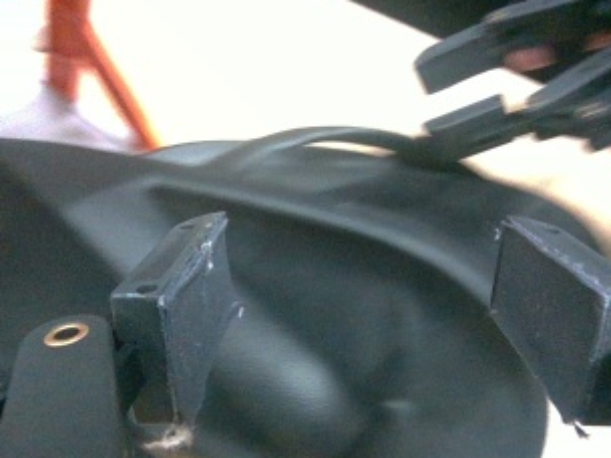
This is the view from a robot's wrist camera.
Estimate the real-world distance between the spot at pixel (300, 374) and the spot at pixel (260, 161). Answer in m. 0.124 metres
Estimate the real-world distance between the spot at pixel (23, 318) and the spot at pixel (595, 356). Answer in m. 0.220 metres
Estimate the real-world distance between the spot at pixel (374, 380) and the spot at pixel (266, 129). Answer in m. 0.202 metres
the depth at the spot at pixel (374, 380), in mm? 182 millimetres
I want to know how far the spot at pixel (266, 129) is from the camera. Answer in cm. 32.0 centimetres
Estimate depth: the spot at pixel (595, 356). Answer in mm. 70 millimetres
